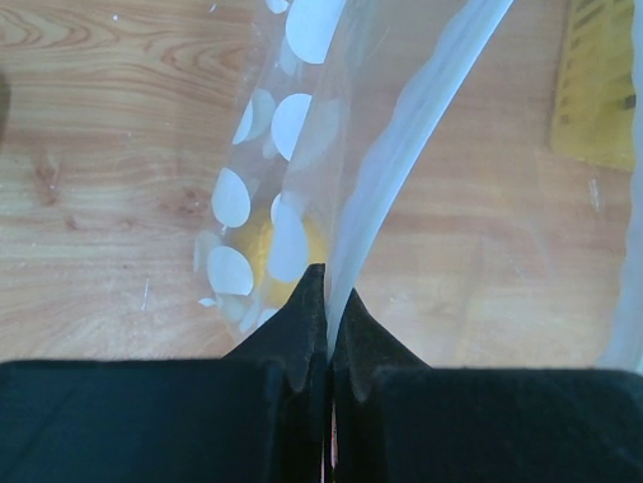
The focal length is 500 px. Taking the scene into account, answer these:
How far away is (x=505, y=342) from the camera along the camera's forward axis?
0.38 meters

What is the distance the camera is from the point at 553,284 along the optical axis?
0.38m

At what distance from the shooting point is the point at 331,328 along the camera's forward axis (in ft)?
0.33

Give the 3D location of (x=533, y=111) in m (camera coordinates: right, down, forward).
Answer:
(0.163, -0.101, 0.375)

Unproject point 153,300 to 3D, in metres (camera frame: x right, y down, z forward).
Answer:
(-0.112, 0.039, 0.334)

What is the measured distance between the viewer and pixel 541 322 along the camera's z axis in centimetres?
38.1

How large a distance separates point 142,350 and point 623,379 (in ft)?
1.10

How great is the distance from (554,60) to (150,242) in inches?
13.03

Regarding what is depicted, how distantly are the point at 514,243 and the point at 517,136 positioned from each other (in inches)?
3.22

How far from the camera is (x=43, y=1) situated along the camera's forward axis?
316 millimetres

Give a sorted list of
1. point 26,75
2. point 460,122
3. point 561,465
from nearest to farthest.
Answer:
point 561,465, point 26,75, point 460,122

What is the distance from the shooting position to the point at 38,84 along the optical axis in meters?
0.32

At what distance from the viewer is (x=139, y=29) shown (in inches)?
12.85

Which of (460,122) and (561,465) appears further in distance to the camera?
(460,122)

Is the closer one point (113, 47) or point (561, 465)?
point (561, 465)

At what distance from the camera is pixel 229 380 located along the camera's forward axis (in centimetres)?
3.4

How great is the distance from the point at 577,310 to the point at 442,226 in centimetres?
13.1

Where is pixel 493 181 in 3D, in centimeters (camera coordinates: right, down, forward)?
(13.0, -4.6, 37.1)

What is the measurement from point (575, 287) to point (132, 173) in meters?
0.34

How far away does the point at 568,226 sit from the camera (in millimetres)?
382

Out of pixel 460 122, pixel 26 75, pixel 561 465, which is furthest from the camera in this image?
pixel 460 122

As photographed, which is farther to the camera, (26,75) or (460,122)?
(460,122)
